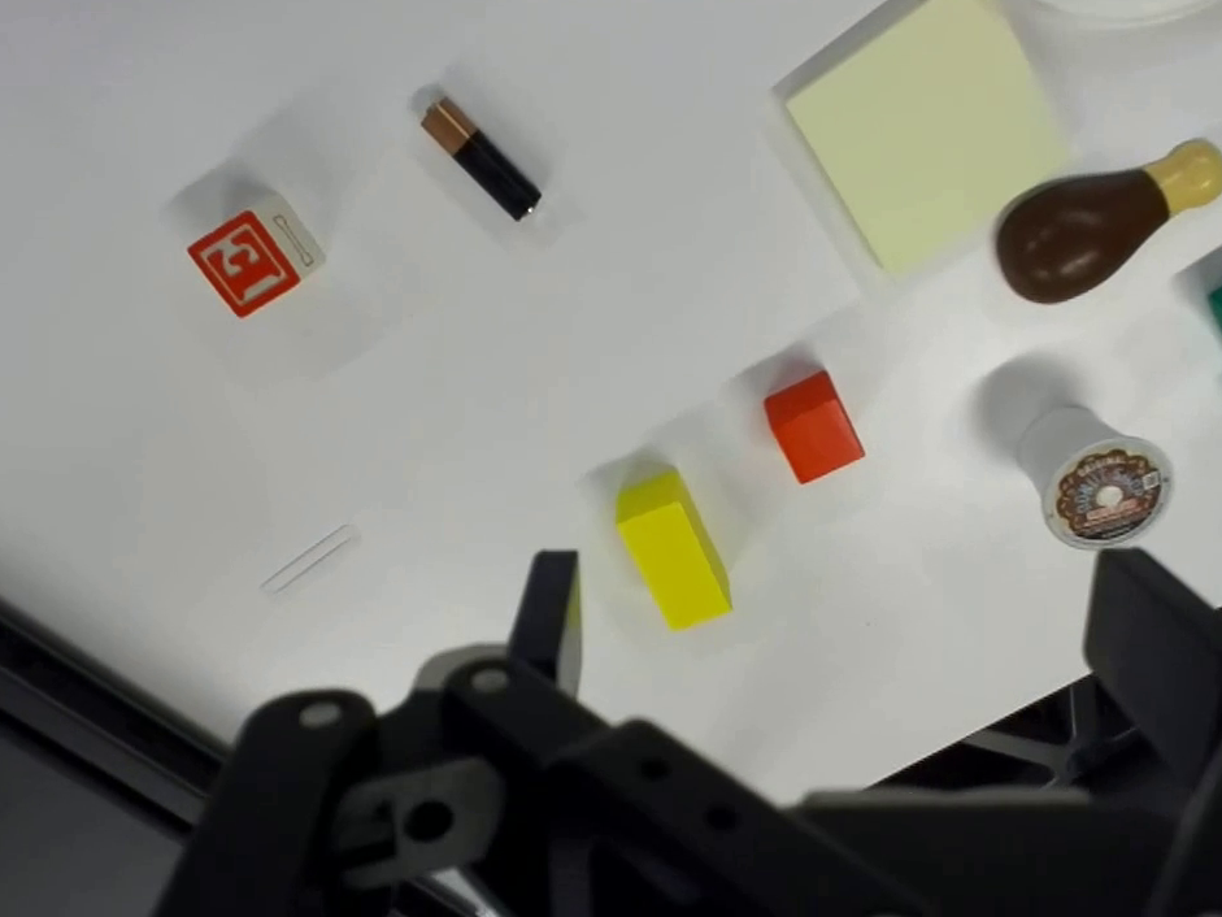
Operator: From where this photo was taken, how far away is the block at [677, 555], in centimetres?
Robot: 39.8 centimetres
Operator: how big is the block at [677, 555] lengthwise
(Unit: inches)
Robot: 2.7 inches
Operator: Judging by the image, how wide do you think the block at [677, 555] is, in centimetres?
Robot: 3.4 centimetres
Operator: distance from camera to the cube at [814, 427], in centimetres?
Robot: 36.9 centimetres
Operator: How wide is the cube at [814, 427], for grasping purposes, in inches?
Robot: 1.1 inches
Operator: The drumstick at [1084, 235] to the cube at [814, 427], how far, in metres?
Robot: 0.121 metres
